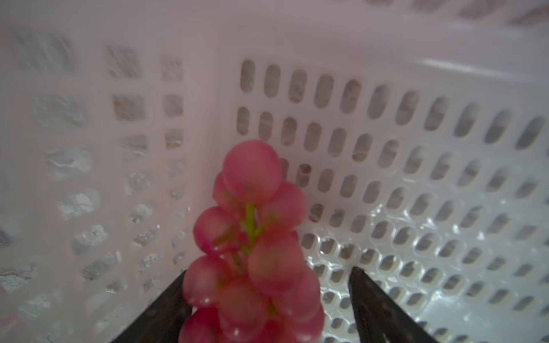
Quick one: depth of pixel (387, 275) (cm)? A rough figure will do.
9 cm
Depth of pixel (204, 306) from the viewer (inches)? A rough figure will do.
3 in
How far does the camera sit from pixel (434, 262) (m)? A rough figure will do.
0.08 m
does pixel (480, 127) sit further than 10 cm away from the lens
No
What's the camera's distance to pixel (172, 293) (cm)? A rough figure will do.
8 cm
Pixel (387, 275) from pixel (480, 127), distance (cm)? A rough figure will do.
7 cm
